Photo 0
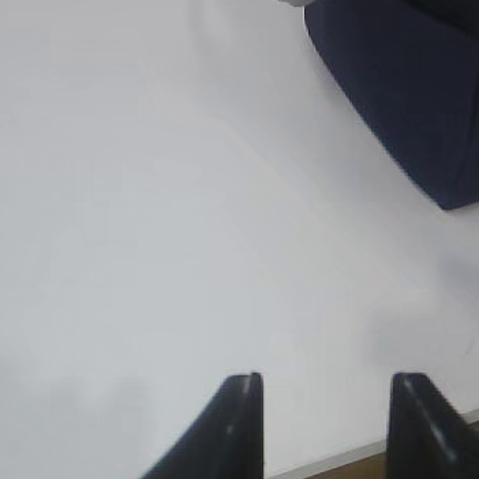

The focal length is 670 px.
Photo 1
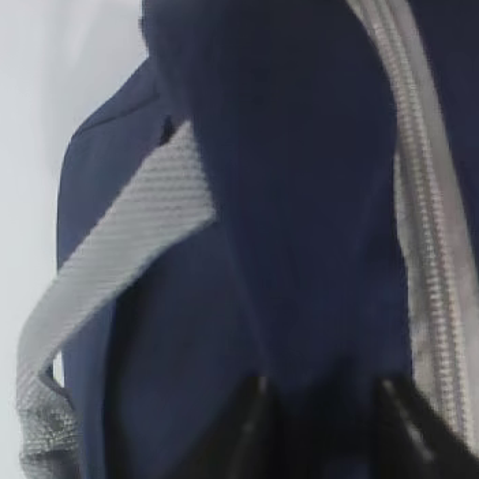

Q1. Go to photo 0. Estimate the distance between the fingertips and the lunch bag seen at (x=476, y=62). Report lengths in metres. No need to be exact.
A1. Looks like 0.26 m.

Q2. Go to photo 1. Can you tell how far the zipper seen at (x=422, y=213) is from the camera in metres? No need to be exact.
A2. 0.12 m, roughly.

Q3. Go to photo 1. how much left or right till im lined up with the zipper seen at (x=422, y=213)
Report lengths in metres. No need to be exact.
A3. 0.02 m right.

